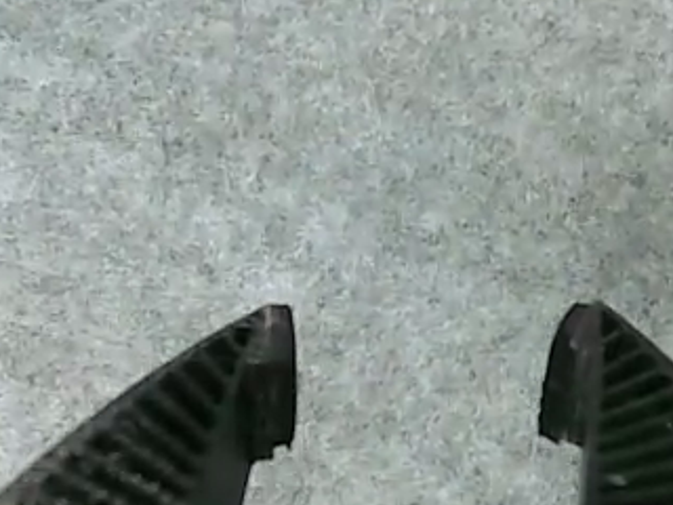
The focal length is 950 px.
Estimate the camera's range to the counter at <110, 7>.
1. 12.7 centimetres
2. 22.4 centimetres
2
Give the depth of the surface at <404, 419> relative to the camera.
1. 39.2 centimetres
2. 7.9 centimetres
3. 23.0 centimetres
4. 13.5 centimetres
3
Camera distance of the surface at <388, 503>?
1. 168.9 centimetres
2. 23.2 centimetres
3. 45.0 centimetres
4. 87.1 centimetres
2
Give me the range from the camera to the surface at <245, 55>.
1. 14.4 centimetres
2. 9.3 centimetres
3. 22.3 centimetres
4. 6.0 centimetres
3
Range to the surface at <390, 421>?
1. 5.4 centimetres
2. 11.1 centimetres
3. 23.0 centimetres
3
Please determine how far apart the counter at <110, 7> and the surface at <390, 421> are.
1. 11.9 centimetres
2. 17.2 centimetres
1
What's the z-distance of the surface at <547, 47> from the camera?
1. 11.9 centimetres
2. 40.6 centimetres
3. 6.4 centimetres
4. 21.9 centimetres
4
